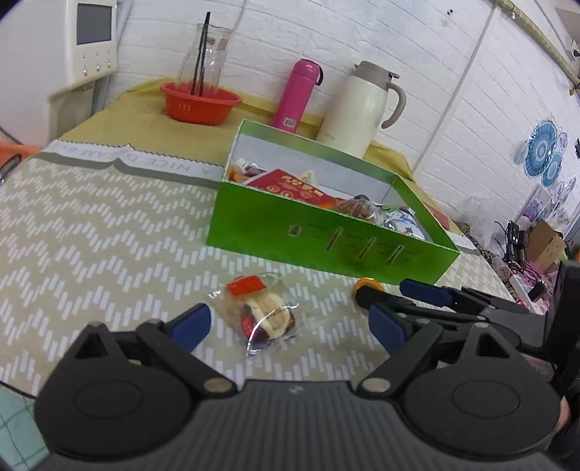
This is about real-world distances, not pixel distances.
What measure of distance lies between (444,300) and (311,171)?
268 millimetres

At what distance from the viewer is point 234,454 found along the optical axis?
37mm

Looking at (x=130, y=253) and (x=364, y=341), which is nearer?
(x=130, y=253)

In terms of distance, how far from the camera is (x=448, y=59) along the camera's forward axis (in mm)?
587

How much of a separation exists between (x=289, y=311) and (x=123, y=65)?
2.351ft

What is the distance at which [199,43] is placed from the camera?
1.294ft

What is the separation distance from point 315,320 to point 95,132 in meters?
0.431

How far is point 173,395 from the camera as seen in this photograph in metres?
0.051

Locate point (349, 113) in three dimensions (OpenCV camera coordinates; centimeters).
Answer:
(11.9, -30.0, 58.0)

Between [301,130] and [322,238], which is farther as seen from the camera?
[301,130]

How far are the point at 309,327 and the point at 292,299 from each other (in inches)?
1.17

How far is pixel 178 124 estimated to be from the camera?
0.449 m

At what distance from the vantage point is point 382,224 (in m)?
0.267

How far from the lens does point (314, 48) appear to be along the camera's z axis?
551 mm

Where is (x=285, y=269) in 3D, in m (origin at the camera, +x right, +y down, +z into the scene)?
(-0.013, 0.026, 0.256)

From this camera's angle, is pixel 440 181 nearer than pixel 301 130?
No

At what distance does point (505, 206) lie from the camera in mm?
1036
